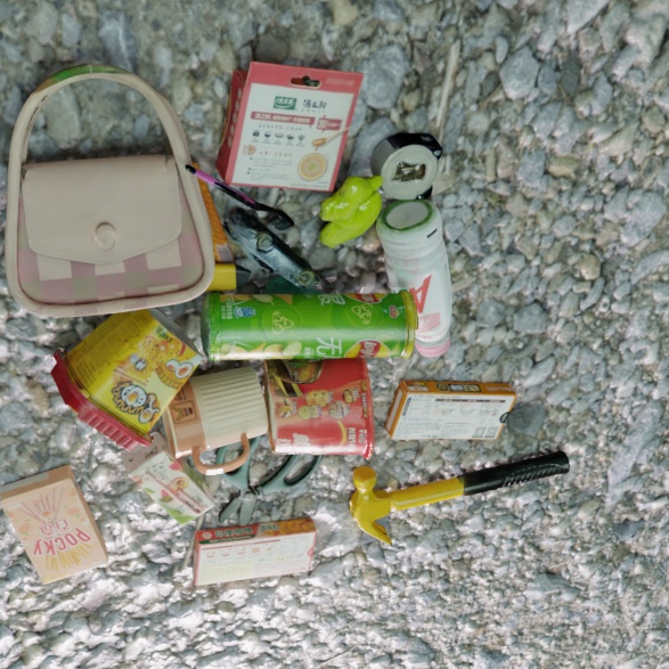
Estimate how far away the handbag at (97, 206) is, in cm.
96.4
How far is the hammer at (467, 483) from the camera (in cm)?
137.2
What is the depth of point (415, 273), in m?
1.11
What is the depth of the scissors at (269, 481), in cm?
128.2
